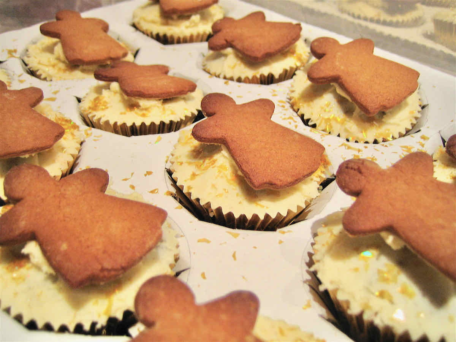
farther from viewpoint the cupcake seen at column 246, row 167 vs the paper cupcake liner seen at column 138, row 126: the paper cupcake liner
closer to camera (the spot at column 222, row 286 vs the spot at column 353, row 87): the spot at column 222, row 286
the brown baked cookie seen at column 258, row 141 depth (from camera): 243 millimeters
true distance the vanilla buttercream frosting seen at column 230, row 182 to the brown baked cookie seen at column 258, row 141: 23 millimeters
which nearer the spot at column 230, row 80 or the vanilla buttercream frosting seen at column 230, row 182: the vanilla buttercream frosting seen at column 230, row 182
